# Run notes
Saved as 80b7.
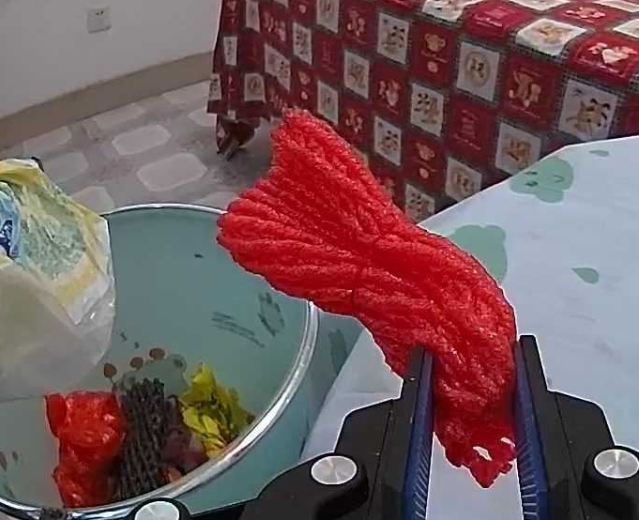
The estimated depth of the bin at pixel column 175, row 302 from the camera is 40.6 centimetres.
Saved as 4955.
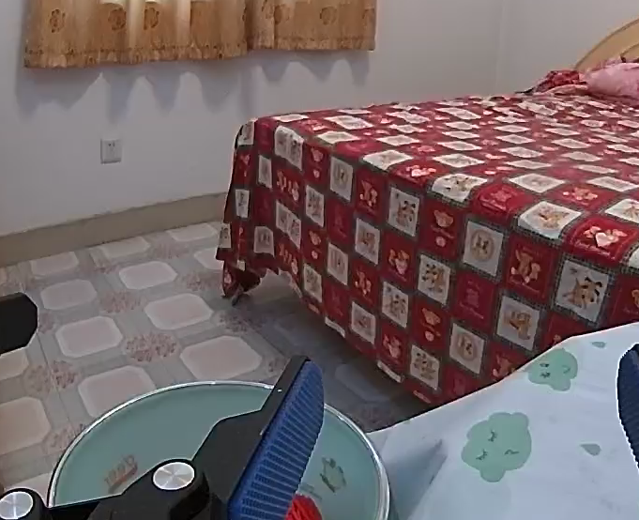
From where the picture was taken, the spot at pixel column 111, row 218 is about 222.2 centimetres away.
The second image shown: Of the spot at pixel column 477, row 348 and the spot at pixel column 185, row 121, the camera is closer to the spot at pixel column 477, row 348.
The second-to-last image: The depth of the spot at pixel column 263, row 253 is 16.1 centimetres.
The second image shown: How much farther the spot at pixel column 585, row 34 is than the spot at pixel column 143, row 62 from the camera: 61.4 centimetres.
